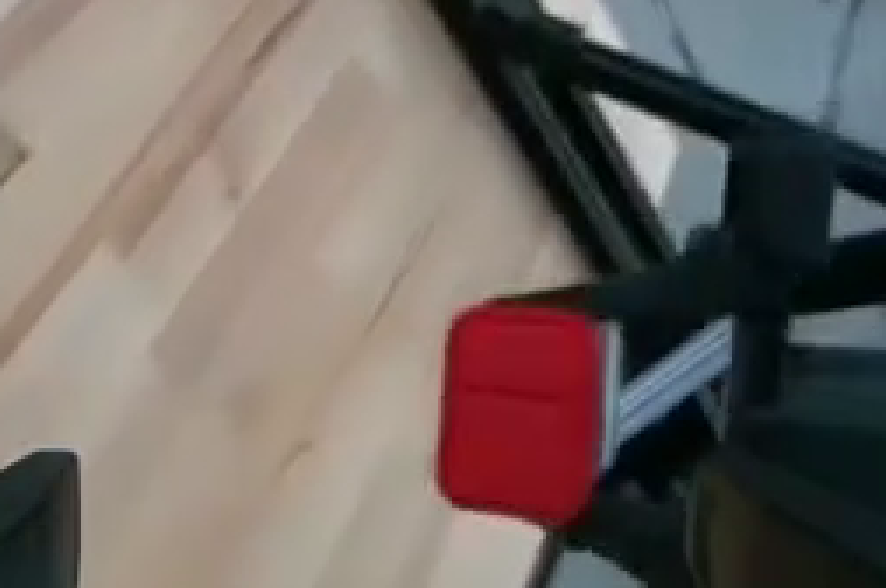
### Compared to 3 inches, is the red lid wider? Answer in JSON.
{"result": false}

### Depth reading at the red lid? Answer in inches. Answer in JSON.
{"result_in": 13.9}

